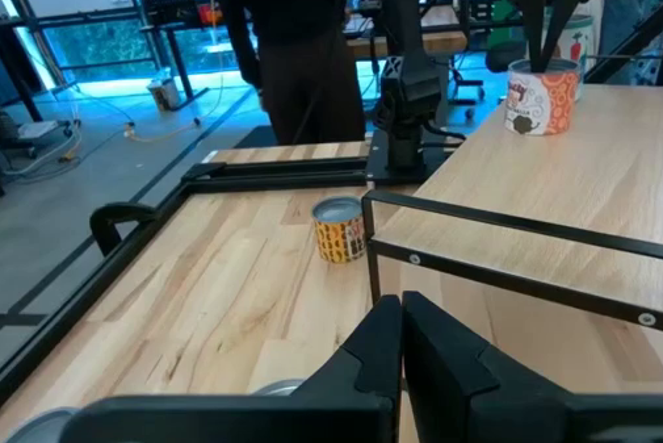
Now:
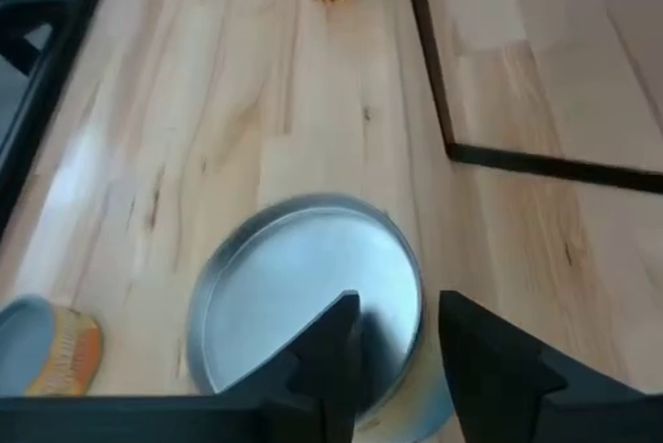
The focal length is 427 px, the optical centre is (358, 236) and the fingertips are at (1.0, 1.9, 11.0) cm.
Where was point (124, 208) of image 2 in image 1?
[151, 361]
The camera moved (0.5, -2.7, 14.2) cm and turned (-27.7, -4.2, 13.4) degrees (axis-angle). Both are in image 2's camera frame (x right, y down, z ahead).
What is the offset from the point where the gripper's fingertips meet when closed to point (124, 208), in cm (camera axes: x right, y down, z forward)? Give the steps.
In image 1: (151, 361)
Lens distortion: small
Without the rotation = (151, 361) rotated by (27.7, 4.2, -13.4) degrees = (205, 189)
Shift in x = 205 − 124 = 81 px
Pixels from centre = 205 − 358 = -153 px
Depth = (focal length × move right − pixels from centre × move ahead) ÷ shift = (427 × 0.5 − (-153) × 14.2) ÷ 81 = (213.5 − (-2172.6)) ÷ 81 = 2386.1 ÷ 81 = 29.5 cm
Right of the camera ≈ -16.4 cm
Down from the camera ≈ -2.0 cm
From the fingertips = (right, down, depth) − fingertips = (-16.4, -2.0, 29.5) − (1.0, 1.9, 11.0) = (-17.4, -3.9, 18.5) cm
Is that point where the fingertips would close? no
